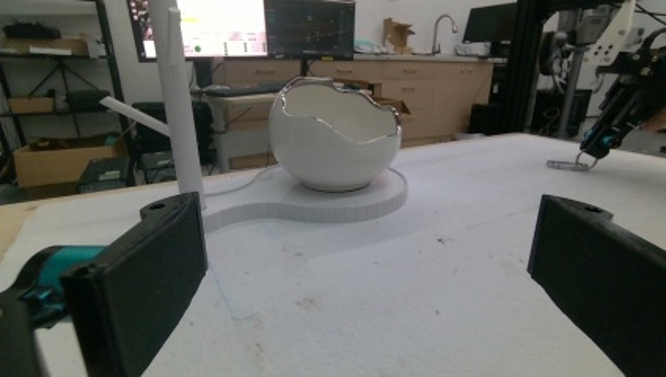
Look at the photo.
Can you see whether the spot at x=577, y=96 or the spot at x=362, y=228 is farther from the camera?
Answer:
Probably the spot at x=577, y=96.
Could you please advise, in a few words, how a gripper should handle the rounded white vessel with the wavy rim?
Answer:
Grip gently around its sides
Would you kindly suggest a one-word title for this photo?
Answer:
Workshop
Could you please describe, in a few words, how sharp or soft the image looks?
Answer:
Slightly soft and grainy
